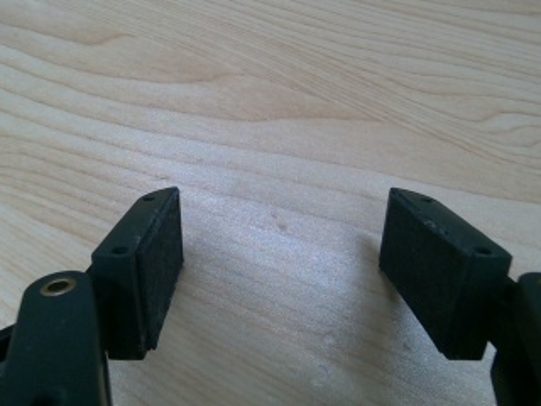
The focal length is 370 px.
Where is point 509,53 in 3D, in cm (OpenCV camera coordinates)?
(10.0, -6.3, 15.7)

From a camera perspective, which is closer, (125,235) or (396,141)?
(125,235)

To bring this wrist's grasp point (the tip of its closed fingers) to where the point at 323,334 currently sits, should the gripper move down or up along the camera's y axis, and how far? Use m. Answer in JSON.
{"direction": "down", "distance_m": 0.028}

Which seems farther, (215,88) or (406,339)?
(215,88)

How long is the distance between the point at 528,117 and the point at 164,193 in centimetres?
13.5

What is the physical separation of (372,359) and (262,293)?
0.108 ft

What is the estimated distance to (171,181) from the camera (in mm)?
119

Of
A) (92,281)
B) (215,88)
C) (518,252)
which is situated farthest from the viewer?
(215,88)

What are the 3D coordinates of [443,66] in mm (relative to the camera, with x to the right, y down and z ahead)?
(70, -55, 152)

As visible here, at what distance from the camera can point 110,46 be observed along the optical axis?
0.149 meters

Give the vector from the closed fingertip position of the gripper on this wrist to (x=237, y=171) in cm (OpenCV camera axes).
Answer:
(-1.4, -1.7, 0.9)

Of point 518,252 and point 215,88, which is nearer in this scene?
point 518,252

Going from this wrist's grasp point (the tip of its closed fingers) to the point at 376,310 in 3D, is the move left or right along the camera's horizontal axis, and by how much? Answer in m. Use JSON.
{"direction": "right", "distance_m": 0.025}

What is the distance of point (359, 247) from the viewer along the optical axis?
11.1cm

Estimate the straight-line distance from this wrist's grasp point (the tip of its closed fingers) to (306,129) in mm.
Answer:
39

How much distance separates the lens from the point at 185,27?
0.157 meters

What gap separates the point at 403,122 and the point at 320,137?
0.104 feet

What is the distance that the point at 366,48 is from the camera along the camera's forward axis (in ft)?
0.509

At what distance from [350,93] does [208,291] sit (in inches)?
3.58

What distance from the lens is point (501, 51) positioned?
15.8 cm

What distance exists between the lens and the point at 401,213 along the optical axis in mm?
86

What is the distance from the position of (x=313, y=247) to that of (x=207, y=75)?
3.19 inches

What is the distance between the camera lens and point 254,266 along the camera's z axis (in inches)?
4.18

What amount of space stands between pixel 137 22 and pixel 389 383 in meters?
0.165

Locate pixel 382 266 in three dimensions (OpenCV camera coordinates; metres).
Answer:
(0.032, 0.018, 0.107)

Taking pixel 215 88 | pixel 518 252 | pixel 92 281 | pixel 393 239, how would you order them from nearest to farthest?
pixel 92 281, pixel 393 239, pixel 518 252, pixel 215 88

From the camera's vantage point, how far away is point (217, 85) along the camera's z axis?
141 mm
